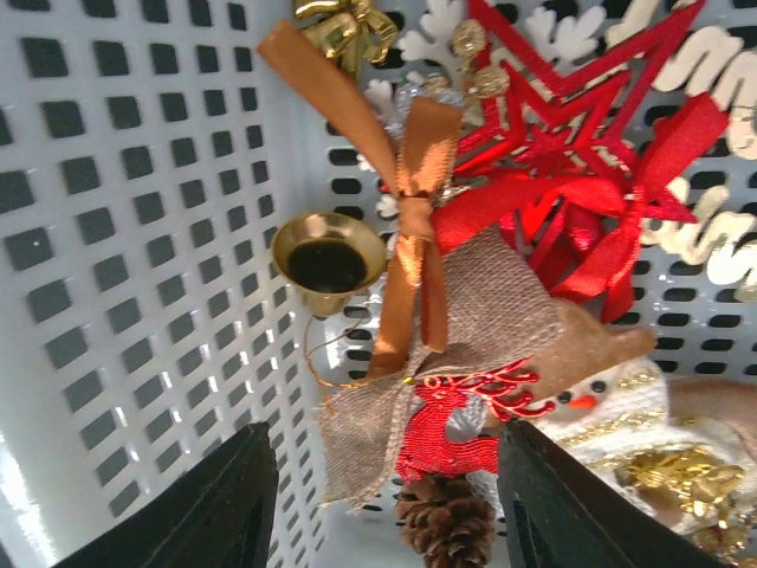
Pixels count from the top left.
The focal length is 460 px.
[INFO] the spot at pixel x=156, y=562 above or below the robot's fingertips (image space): below
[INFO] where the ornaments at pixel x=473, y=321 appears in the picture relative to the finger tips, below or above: above
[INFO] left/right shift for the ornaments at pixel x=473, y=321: 2.7 cm to the right
